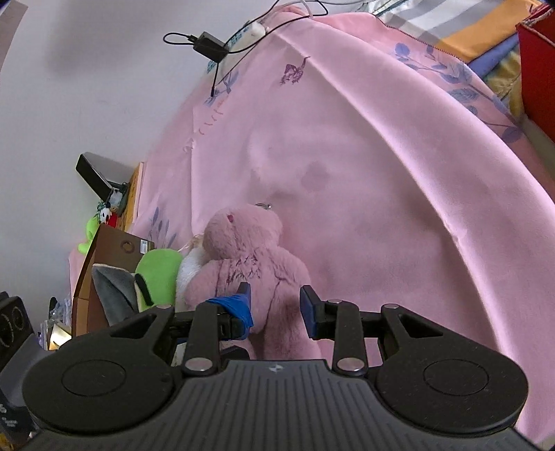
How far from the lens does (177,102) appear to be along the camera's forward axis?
584 mm

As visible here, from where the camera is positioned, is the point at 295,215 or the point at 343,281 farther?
the point at 295,215

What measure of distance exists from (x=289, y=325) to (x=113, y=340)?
101 mm

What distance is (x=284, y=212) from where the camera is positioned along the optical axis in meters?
0.22

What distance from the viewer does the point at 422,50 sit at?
264 mm

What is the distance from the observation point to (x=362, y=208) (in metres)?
0.17

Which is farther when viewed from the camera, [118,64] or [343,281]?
[118,64]

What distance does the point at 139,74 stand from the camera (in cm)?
48.5

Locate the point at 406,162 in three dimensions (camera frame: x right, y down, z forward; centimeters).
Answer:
(8.7, -4.4, 15.6)

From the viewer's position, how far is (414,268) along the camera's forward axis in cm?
13.5

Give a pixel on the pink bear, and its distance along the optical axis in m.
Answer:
(242, 263), 0.164 m

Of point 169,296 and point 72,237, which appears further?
point 72,237

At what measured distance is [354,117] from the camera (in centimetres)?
19.9

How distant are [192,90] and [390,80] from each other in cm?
54.5

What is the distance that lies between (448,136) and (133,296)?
1.163 ft

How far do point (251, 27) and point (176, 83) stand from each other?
256 mm

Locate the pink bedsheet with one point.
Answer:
(381,173)

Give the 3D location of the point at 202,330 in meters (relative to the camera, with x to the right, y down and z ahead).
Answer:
(-0.024, 0.033, 0.076)

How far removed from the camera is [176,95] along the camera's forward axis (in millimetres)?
568
